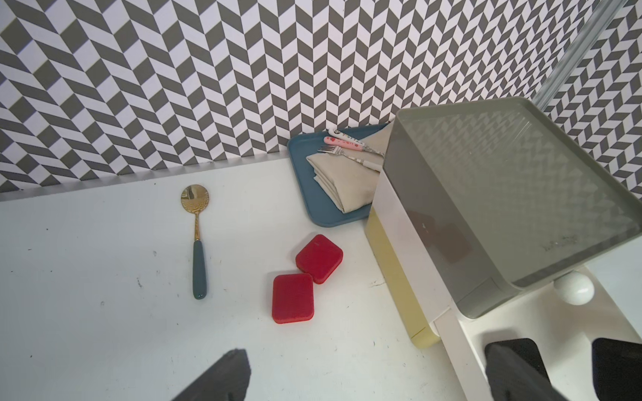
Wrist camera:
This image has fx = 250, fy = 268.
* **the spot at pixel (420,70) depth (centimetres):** 50.5
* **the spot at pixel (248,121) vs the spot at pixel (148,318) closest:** spot at pixel (148,318)
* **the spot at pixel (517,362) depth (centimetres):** 7.2
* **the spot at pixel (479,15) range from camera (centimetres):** 45.5
